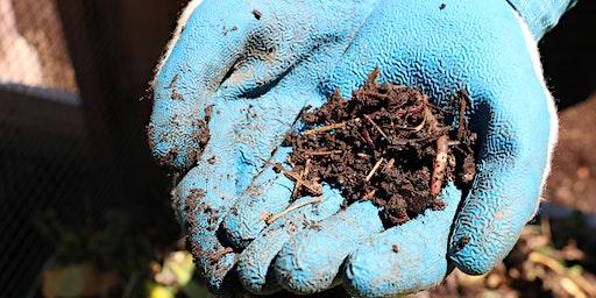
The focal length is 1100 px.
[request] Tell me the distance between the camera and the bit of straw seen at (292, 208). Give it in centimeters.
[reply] 38.4 centimeters
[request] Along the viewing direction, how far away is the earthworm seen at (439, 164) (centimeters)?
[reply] 37.7 centimeters
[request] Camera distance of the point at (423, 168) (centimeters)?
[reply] 38.2 centimeters
